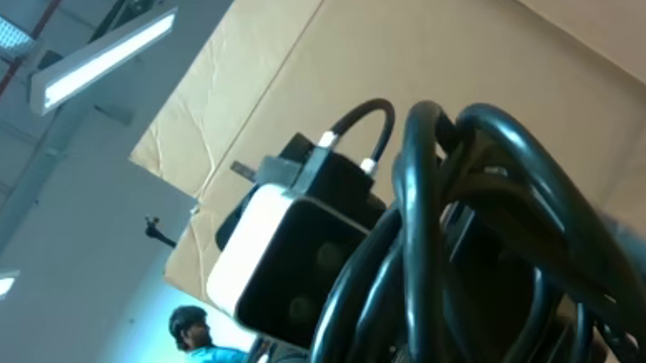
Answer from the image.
Looking at pixel <563, 147> and pixel <119, 327>, what sits nearer the lens is pixel <563, 147>.
The distance between the lens and pixel <473, 45> is 38.9 inches.
Out of pixel <205, 247> and pixel <280, 238>, the one further from the camera is pixel <205, 247>.
